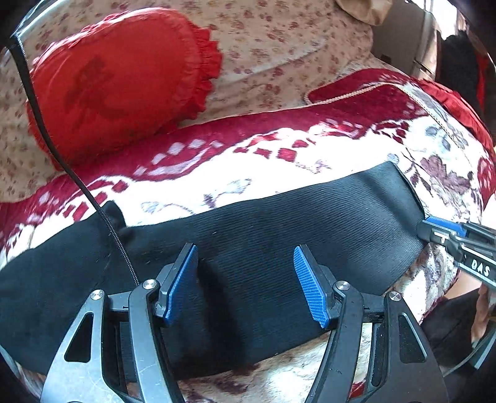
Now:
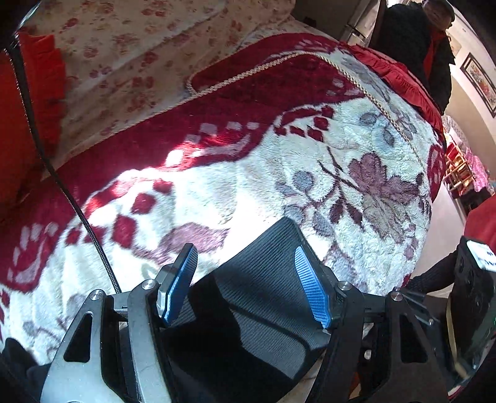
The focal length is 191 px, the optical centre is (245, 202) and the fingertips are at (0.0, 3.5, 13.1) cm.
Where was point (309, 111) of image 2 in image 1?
[393, 124]
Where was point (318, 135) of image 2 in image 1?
[399, 140]
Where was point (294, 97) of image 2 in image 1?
[382, 114]
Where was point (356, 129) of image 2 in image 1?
[424, 138]
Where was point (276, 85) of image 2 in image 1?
[370, 105]
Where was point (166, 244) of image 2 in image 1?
[319, 163]
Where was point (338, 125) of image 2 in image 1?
[412, 135]
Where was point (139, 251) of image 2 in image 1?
[300, 164]
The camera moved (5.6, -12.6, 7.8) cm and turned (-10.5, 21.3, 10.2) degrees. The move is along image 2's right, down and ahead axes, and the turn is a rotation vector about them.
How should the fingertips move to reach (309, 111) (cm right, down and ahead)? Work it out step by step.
Match in image 1: (393, 124)
Lens distortion: too large to triangulate
Depth by eye: about 26.6 cm
Right of the camera: about 10.2 cm
Down from the camera: about -14.5 cm
Offset = (right, down, depth) - fingertips = (10.2, -14.5, 26.6) - (0.0, 3.5, 13.1) = (10.2, -18.0, 13.5) cm
Would the fingertips close on that exact spot? no
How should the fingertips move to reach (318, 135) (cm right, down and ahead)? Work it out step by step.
Match in image 1: (399, 140)
Lens distortion: too large to triangulate
Depth by eye: about 25.2 cm
Right of the camera: about 10.6 cm
Down from the camera: about -9.9 cm
Offset = (right, down, depth) - fingertips = (10.6, -9.9, 25.2) - (0.0, 3.5, 13.1) = (10.6, -13.4, 12.1) cm
Would the fingertips close on that exact spot? no
